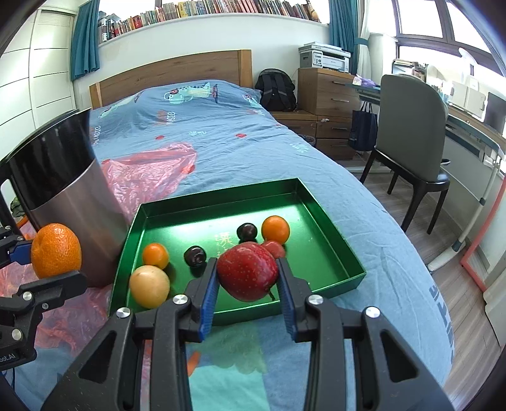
- Imagine the robot picked up the red apple and placed it at the tray at (331, 249). Would it have moved the object closer to the camera or farther from the camera?
- Farther.
- With the red apple as the goal, is the required motion of the tray at (331, 249) to the left or to the right in the image?
- Left.
- Check this for me: is the red apple wider than 2 centimeters? (Y/N)
- Y.
